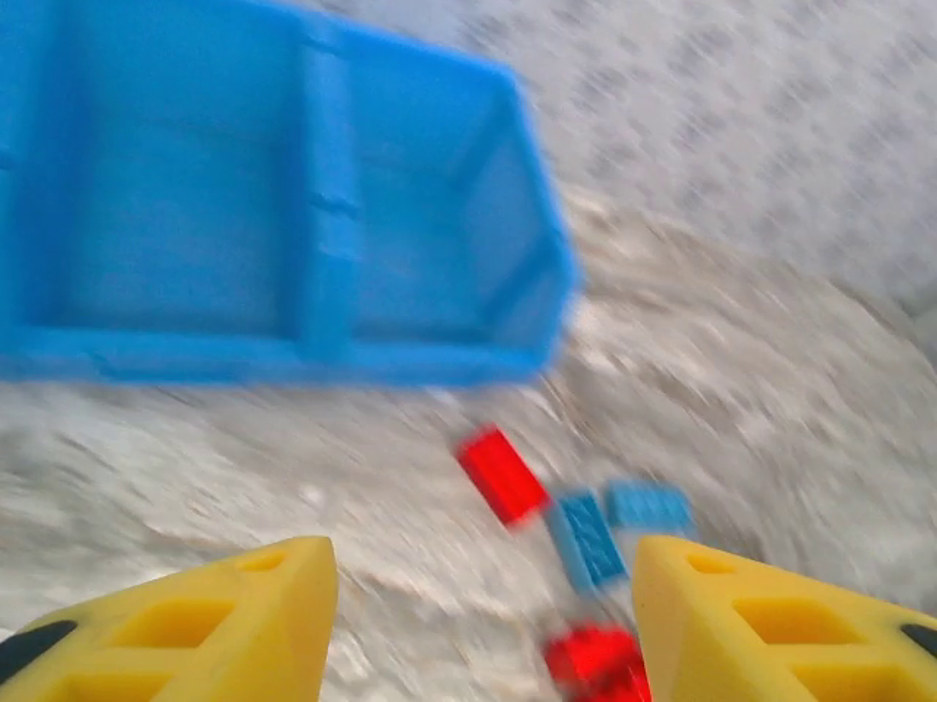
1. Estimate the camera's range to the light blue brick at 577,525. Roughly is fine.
Roughly 0.38 m
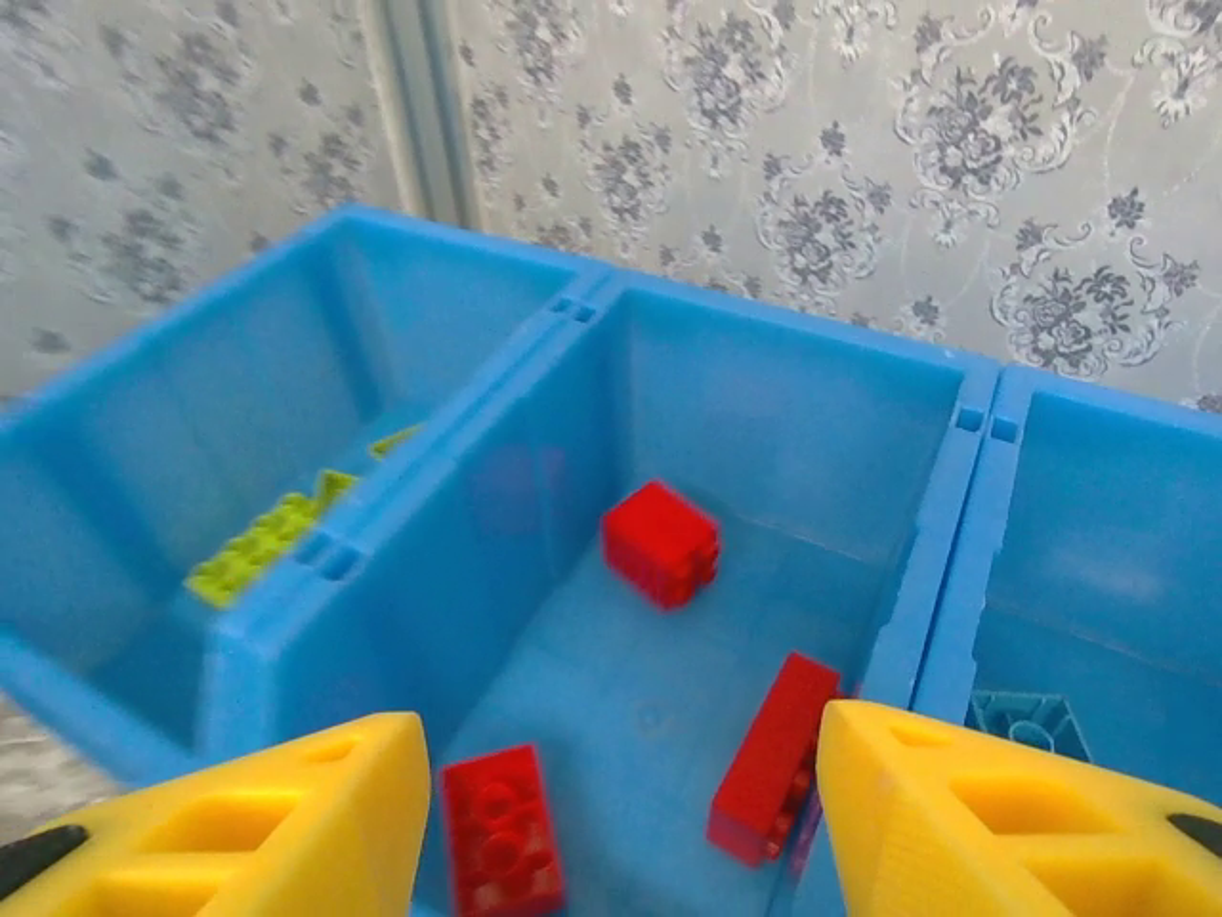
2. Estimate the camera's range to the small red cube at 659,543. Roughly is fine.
Roughly 0.31 m
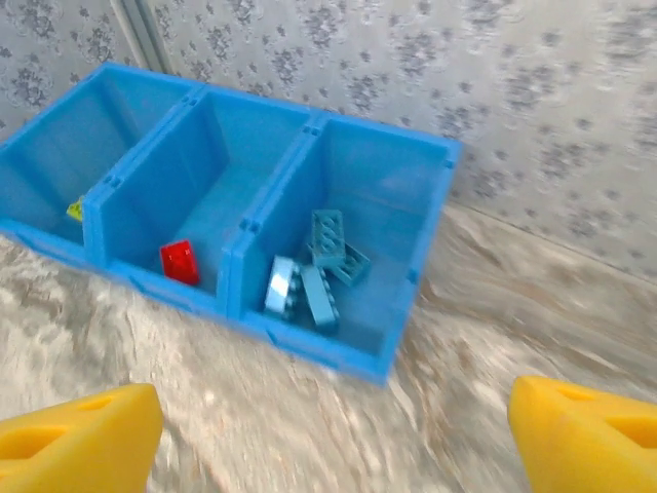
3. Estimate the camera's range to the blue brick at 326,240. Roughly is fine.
Roughly 0.42 m
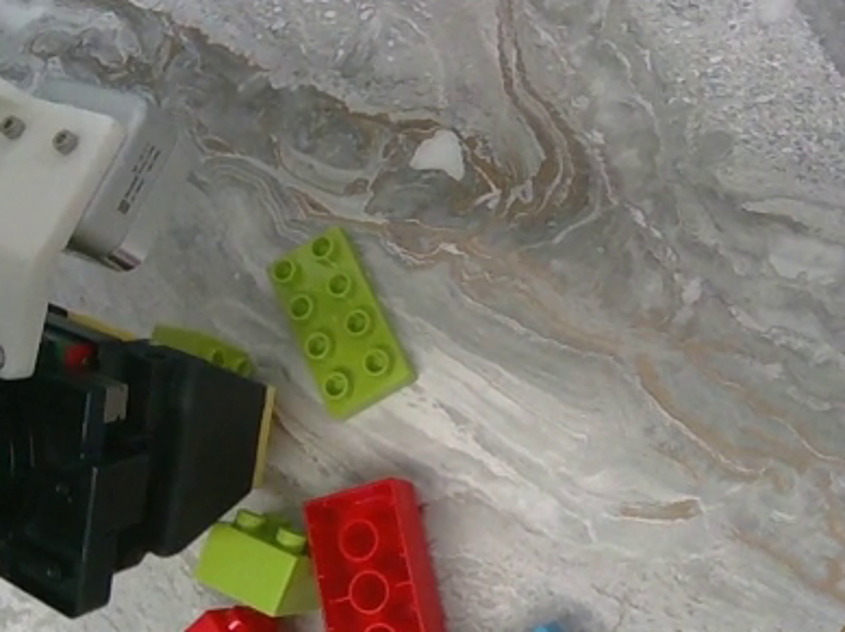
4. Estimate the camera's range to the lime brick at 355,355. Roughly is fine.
Roughly 0.29 m
